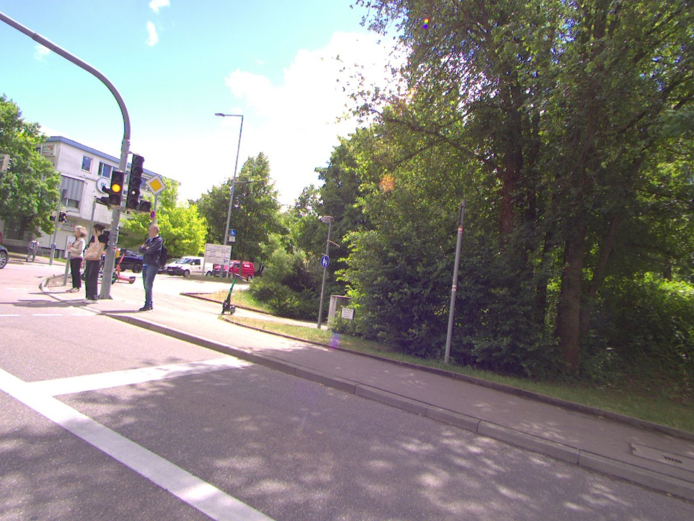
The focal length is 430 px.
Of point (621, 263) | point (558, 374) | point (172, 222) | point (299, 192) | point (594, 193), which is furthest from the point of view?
point (172, 222)

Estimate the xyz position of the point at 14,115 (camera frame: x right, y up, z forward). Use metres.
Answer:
(-23.78, 9.97, 30.67)

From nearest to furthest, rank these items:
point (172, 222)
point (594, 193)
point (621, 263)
1. point (594, 193)
2. point (621, 263)
3. point (172, 222)

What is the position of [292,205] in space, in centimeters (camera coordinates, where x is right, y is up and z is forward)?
(-465, 457, 3693)

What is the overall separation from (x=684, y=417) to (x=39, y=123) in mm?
41624

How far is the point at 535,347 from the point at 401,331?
2.83 m

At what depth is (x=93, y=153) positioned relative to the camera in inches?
1649

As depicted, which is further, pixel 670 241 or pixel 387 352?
pixel 670 241

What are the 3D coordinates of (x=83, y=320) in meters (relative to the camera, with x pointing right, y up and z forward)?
(-4.95, -1.08, 7.96)

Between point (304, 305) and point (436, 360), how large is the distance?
44.9 ft

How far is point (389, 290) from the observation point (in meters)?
9.21

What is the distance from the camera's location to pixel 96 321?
26.5 ft

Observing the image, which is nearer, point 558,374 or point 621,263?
point 558,374

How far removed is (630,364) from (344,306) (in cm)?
877

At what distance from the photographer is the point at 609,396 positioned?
7.78 meters

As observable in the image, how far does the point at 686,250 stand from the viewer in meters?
9.90

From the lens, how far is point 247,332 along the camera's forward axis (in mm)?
8807

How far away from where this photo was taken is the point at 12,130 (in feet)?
106

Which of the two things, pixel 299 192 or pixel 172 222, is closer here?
pixel 299 192

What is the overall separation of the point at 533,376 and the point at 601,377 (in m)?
1.66

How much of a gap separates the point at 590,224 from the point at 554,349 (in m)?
3.32

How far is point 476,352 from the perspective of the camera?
8.43m

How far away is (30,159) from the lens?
32925 millimetres
